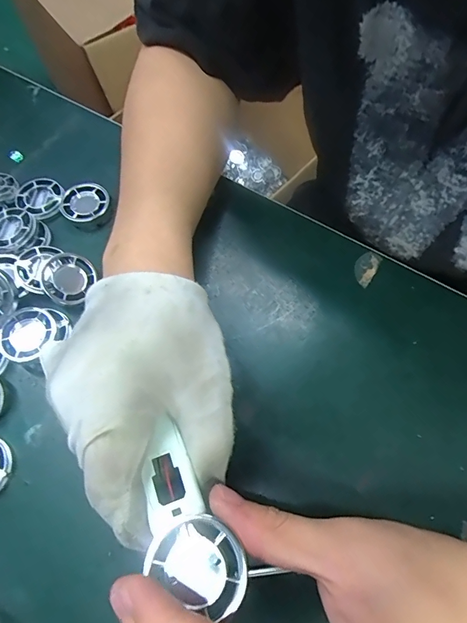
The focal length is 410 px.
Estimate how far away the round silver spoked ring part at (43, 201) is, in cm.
33.7
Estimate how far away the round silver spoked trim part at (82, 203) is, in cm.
33.0
